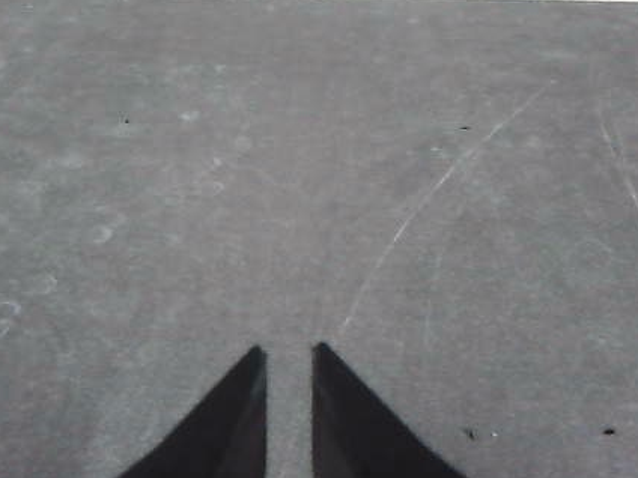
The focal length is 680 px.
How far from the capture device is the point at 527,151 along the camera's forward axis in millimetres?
434

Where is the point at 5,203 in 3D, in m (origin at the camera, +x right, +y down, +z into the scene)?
(-0.166, -0.019, 0.352)

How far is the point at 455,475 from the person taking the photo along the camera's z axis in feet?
0.269

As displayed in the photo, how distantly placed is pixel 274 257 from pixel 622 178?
0.224 meters

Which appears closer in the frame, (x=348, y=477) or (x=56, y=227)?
(x=348, y=477)

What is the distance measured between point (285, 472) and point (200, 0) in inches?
20.40

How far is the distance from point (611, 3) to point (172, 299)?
1.953ft

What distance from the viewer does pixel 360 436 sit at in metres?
0.090

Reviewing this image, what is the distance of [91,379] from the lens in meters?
0.263

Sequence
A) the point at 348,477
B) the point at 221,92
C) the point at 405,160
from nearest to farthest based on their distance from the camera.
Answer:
the point at 348,477
the point at 405,160
the point at 221,92

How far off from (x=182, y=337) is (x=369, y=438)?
20.6 centimetres

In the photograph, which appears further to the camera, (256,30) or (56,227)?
(256,30)

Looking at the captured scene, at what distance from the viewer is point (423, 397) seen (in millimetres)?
269

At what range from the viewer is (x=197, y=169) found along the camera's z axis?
0.393 metres

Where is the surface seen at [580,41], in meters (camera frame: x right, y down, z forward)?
(0.230, -0.175, 0.605)

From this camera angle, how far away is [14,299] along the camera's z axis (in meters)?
0.295

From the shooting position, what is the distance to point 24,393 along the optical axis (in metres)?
0.256

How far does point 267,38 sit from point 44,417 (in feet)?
1.328

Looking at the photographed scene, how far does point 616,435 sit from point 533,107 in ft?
0.931

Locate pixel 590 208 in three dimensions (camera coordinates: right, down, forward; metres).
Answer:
(0.151, -0.017, 0.386)

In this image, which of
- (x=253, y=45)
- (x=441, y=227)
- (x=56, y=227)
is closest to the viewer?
(x=56, y=227)

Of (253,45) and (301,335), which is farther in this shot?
(253,45)

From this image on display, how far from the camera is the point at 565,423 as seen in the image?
0.264 metres
